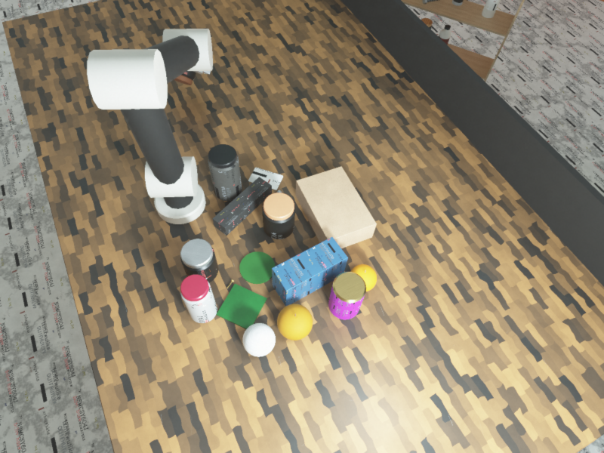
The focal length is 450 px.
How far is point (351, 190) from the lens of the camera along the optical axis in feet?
3.845

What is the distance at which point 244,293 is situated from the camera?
1.073 metres

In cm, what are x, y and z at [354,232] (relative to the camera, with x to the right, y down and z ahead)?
(12.9, 1.4, 110.7)

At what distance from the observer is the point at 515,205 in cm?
125.1

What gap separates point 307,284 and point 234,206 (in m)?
0.297

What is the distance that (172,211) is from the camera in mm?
1153

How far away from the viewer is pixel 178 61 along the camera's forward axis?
934 millimetres

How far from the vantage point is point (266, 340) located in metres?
0.954

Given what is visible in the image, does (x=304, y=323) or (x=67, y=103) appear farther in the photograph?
(x=67, y=103)

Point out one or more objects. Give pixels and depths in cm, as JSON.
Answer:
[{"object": "tile", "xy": [241, 306], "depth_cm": 105.4}, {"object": "card", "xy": [266, 177], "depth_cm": 126.8}, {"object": "box", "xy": [334, 208], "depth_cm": 114.0}, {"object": "jar", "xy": [278, 216], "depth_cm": 107.7}]

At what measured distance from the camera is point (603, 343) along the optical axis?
41.25 inches

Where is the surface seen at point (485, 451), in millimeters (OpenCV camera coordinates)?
(374, 457, 916)

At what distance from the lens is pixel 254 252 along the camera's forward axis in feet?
3.720

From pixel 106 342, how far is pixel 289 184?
605 millimetres

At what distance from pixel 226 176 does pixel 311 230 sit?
259mm

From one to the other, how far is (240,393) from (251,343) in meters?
0.110

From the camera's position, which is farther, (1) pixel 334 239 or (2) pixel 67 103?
(2) pixel 67 103

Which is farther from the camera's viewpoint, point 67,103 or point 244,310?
point 67,103
